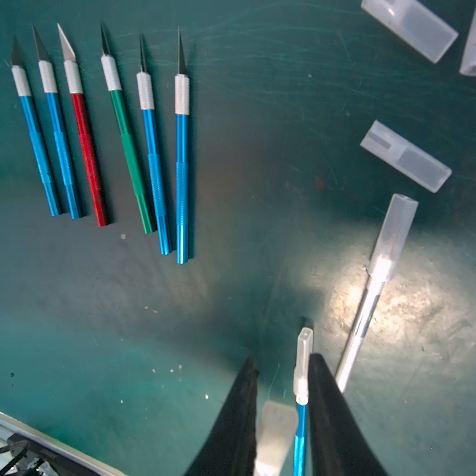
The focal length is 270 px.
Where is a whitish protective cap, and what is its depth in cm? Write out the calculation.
Location: (307, 334)
Opposite edges: (299, 403), (306, 327)
Apparent size = sqrt((306 - 299)^2 + (403 - 327)^2) = 76 px
True size: about 5.1 cm
Depth = focal length * true size / apparent size = 270 * 5.1 / 76 = 18.1 cm
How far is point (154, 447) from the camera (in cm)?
26.3
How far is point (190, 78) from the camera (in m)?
0.16
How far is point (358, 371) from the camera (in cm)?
16.3
